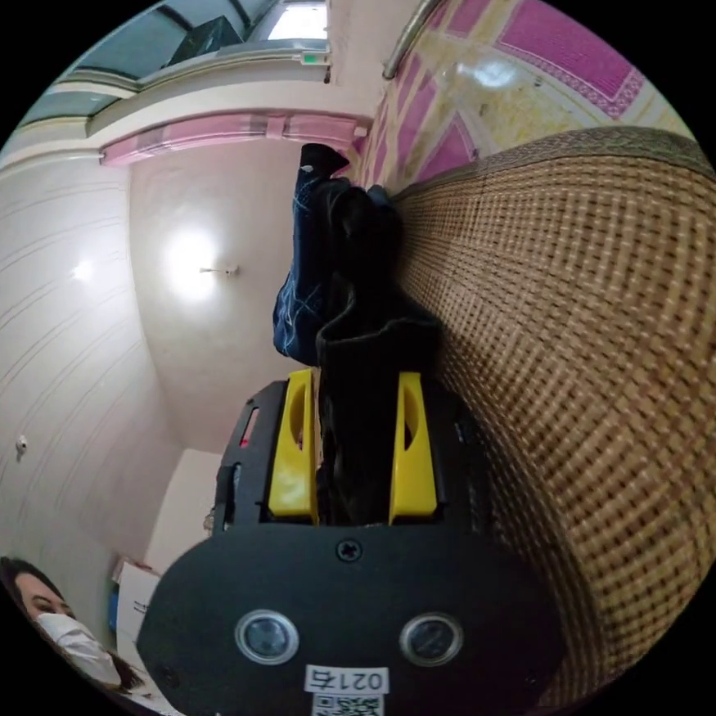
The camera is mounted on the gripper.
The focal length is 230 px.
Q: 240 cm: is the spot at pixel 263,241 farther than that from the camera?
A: No
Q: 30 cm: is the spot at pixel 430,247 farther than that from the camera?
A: No
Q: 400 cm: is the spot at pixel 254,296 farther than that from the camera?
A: No
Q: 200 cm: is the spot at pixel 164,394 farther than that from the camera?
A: Yes
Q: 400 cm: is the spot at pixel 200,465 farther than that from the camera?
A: No
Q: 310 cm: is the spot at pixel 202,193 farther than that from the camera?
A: No
